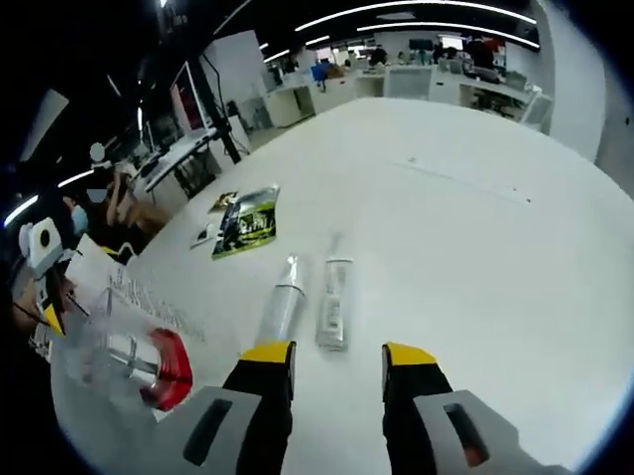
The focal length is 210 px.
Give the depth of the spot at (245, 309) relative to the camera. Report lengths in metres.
0.229 metres
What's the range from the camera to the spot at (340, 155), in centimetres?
42.5 centimetres
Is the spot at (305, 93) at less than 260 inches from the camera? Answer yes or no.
yes
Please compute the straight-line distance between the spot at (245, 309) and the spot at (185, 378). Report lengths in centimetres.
16.5 centimetres
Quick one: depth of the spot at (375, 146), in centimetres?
41.8 centimetres
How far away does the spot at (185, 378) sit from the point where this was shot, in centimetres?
6.6 centimetres
